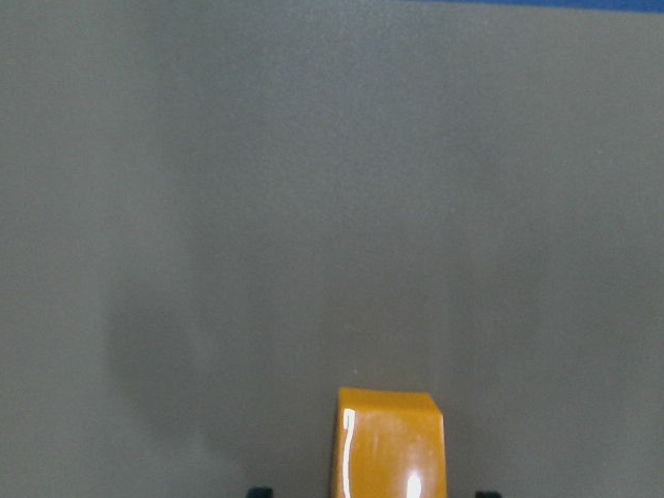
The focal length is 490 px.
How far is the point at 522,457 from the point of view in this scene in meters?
0.17

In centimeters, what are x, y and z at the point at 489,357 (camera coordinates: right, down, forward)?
(5.4, 3.8, 16.9)

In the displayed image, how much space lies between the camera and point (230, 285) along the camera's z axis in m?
0.17

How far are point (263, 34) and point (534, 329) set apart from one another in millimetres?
137

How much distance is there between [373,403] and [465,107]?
0.338 feet

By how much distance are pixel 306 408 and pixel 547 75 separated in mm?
141

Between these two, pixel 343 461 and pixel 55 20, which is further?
pixel 55 20

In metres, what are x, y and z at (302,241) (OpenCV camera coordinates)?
(-0.010, -0.003, 0.166)

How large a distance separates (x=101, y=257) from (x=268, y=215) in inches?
2.30

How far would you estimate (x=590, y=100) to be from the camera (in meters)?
0.17

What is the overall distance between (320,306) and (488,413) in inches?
2.73

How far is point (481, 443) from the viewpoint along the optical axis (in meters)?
0.17

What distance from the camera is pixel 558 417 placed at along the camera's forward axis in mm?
170

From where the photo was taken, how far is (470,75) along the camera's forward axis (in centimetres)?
16.5

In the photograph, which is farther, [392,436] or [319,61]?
[319,61]

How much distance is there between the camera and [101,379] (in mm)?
166

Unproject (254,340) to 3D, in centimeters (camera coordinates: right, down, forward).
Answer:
(-2.6, 3.2, 16.7)

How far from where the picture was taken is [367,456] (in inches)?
5.54

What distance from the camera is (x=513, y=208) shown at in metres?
0.17

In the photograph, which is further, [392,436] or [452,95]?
[452,95]
